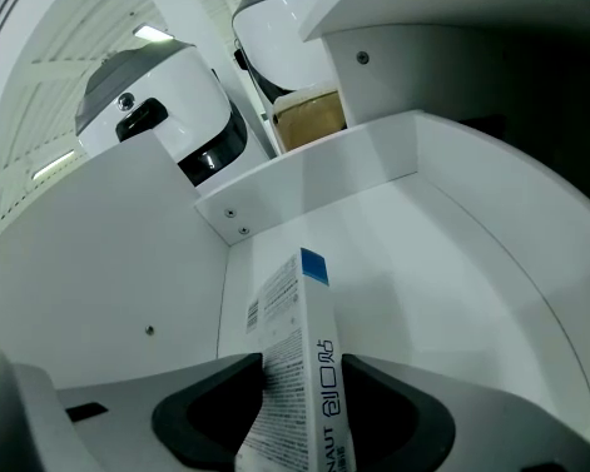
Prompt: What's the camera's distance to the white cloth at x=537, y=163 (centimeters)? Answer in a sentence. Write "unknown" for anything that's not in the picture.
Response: unknown

Prompt: Where in the image do you see a slim white box, and how far from the camera (in centimeters)? Write "unknown" for anything that's not in the picture.
Response: x=303, y=382, 6.8 centimeters

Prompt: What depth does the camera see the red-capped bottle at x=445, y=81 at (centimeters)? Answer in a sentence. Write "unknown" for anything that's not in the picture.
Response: unknown

Prompt: Please tell me the depth of the spot at pixel x=401, y=160 as seen from the camera. [centimeters] Answer in a sentence.
Response: It's roughly 21.4 centimeters from the lens.

